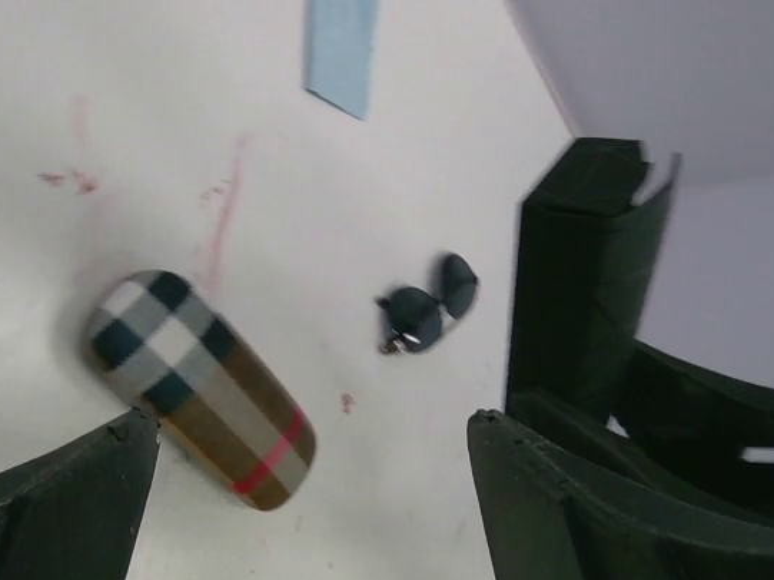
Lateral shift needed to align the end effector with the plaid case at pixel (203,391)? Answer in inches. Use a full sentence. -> The left-right offset of the plaid case at pixel (203,391) with respect to the end effector is 2.3 in left.
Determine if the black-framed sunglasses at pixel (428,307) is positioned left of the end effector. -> no
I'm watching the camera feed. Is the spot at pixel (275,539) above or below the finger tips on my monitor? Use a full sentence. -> The spot at pixel (275,539) appears below the finger tips in the camera image.
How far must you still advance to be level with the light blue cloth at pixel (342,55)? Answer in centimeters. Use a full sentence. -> Depth-wise, along the approach, the light blue cloth at pixel (342,55) lies in front of the fingers by 33.2 cm.
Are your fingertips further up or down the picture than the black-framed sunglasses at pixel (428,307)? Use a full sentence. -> The fingertips are further down in the picture.
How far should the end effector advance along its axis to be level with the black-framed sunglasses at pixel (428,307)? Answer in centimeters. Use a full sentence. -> The fingertips would draw even with the black-framed sunglasses at pixel (428,307) after a forward move of 24.4 cm.
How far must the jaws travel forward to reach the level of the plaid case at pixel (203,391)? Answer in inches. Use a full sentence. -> For the fingertips to be even with the plaid case at pixel (203,391), the arm must advance 3.0 in.
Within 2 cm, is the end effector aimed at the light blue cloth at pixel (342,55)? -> no
